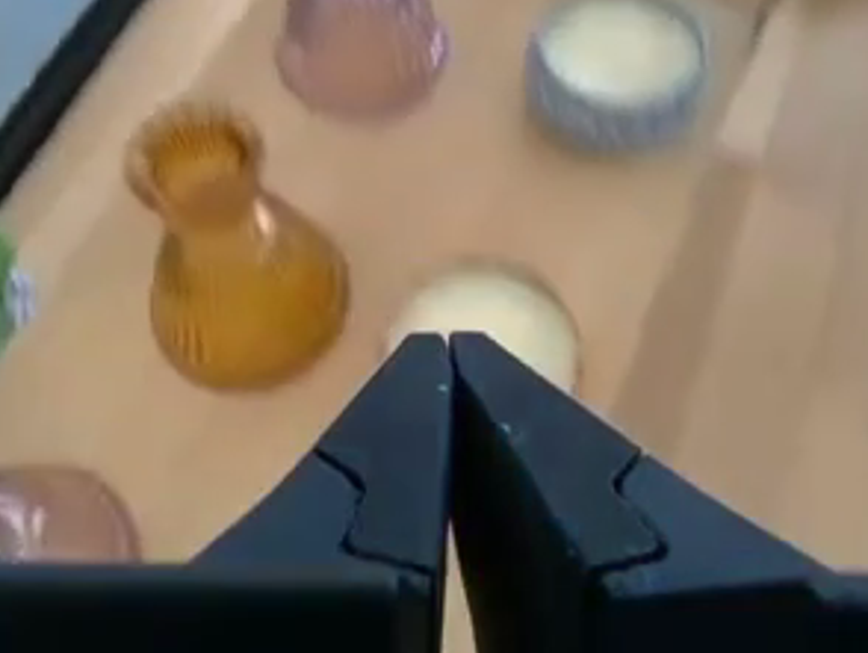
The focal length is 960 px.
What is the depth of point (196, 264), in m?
0.290
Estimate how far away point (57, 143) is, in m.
0.551
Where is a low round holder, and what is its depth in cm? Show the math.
Pixel: (621, 45)
Endpoints: (527, 67), (707, 67)
Size in pixels = 707 - 527 = 180 px
Real size ≈ 6.1 cm
Distance from the camera = focal length * real size / size in pixels = 960 * 6.1 / 180 = 32.5 cm
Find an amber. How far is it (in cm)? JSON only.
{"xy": [246, 270], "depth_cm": 29.6}
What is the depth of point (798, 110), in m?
0.530
